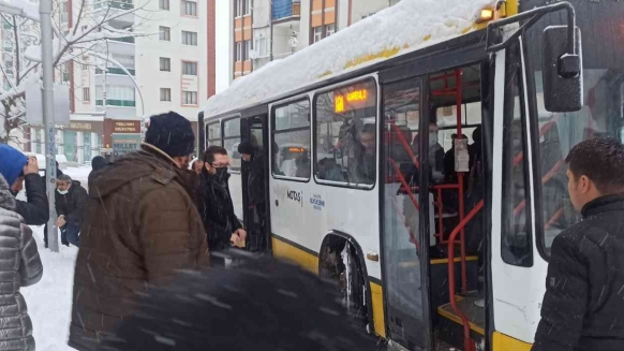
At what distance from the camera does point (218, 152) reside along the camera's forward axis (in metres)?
6.60

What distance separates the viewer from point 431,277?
16.3ft

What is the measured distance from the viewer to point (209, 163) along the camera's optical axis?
6.48 meters

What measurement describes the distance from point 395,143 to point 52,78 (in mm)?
8255

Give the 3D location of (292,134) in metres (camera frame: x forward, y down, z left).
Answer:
(7.37, -0.48, 0.23)

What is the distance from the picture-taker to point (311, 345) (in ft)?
3.48

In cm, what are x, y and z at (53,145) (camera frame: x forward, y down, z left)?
(1104, -53, 455)

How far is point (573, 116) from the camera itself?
357cm

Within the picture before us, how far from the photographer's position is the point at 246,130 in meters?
9.35

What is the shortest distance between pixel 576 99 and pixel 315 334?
2.60 m

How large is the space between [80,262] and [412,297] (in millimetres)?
2904

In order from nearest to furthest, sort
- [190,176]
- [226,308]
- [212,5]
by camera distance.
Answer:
[226,308] → [190,176] → [212,5]

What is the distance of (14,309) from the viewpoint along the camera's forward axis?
297cm

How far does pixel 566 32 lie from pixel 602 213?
120 cm

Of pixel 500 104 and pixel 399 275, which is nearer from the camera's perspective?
pixel 500 104

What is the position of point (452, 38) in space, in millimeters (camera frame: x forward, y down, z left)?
(4133, -900, -926)

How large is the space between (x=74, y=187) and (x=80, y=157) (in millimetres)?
44558

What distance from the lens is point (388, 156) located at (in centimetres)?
522

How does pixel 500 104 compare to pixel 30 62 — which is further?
pixel 30 62

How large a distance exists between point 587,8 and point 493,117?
2.56ft

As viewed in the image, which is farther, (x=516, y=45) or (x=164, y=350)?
(x=516, y=45)

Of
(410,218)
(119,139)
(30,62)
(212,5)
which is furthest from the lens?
(212,5)

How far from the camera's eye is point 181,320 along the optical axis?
1045mm
